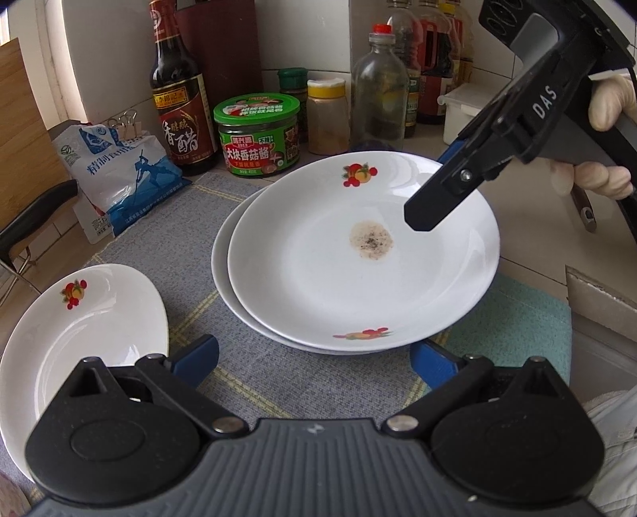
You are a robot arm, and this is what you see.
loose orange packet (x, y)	not in frame
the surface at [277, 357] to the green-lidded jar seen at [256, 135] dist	23 centimetres
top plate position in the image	[358, 259]
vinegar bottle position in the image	[181, 92]
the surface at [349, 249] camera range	20 centimetres
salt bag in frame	1
